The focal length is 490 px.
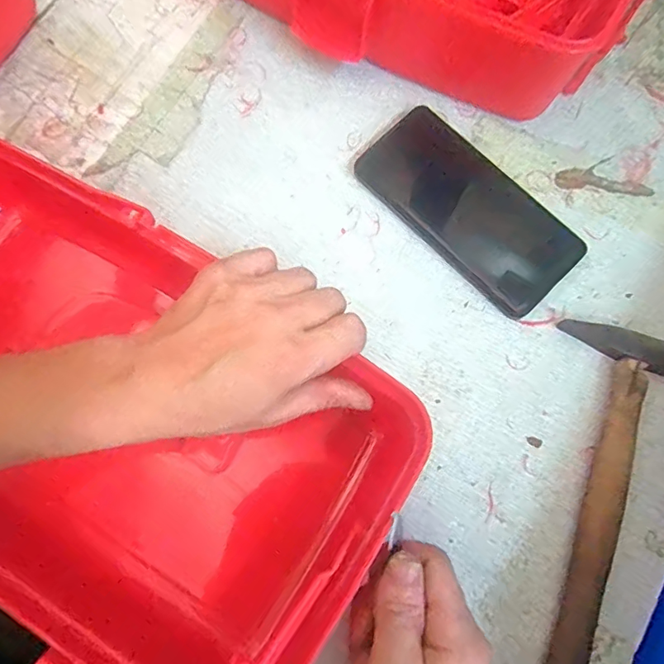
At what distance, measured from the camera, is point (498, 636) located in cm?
30.1

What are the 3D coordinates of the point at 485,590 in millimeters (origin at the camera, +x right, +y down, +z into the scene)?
(96, 162, 308)

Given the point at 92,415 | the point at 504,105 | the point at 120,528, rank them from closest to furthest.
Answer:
1. the point at 92,415
2. the point at 120,528
3. the point at 504,105

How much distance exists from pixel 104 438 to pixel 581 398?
29.3 cm

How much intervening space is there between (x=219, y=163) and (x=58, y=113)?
13.6 centimetres

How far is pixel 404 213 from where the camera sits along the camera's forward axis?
366 mm

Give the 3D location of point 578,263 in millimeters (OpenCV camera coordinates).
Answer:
(179, -50, 357)

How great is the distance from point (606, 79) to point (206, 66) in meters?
0.320

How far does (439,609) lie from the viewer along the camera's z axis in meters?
0.235

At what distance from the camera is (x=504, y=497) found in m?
0.321

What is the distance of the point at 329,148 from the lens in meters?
0.380

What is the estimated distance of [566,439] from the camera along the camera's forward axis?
0.326 metres

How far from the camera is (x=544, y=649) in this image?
0.980ft

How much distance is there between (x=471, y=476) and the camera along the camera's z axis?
32.6 centimetres

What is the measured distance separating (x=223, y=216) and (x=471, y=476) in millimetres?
255

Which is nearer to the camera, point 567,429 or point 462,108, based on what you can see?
point 567,429

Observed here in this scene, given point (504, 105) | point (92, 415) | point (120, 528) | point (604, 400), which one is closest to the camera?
point (92, 415)

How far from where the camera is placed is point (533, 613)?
1.002 ft

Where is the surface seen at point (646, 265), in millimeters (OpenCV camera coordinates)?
(227, -48, 355)

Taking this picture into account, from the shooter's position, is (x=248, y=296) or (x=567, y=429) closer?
(x=248, y=296)

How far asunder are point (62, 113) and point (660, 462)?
50.5cm

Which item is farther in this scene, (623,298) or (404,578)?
(623,298)
